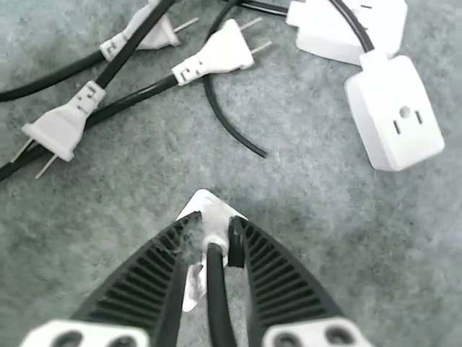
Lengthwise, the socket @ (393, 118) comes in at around 6 cm.
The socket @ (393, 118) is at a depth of 15 cm.
